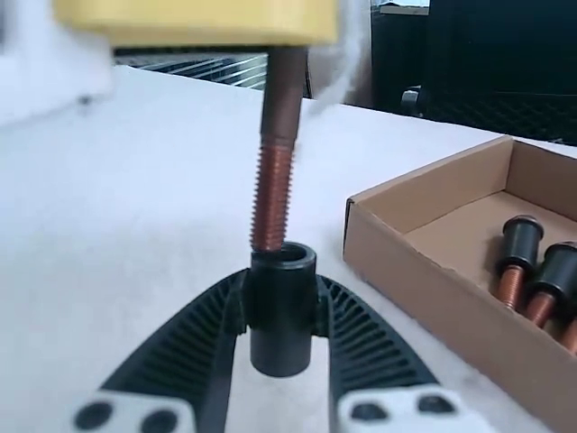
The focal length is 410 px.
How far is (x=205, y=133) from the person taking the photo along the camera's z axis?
439 millimetres

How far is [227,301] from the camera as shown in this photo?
0.366 ft

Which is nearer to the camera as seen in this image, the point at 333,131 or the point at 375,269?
the point at 375,269

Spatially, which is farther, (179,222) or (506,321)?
(179,222)

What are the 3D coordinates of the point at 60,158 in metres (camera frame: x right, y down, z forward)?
(-0.228, -0.056, 0.393)

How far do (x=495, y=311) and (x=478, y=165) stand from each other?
0.137 meters

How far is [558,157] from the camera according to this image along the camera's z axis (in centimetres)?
27.1

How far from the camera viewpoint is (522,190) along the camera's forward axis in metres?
0.296

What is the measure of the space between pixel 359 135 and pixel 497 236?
0.642 feet

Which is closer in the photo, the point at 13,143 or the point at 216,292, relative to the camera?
the point at 216,292

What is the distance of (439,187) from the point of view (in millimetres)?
277

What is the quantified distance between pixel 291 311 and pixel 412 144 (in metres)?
0.313

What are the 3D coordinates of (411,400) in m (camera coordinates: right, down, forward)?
(0.022, 0.035, 0.078)

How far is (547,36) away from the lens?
623 mm

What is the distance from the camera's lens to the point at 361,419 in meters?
0.074

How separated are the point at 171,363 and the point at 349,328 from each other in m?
0.043

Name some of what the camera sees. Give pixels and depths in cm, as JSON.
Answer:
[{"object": "sleeve", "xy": [281, 319], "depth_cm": 12.2}]

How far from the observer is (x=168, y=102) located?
20.89 inches
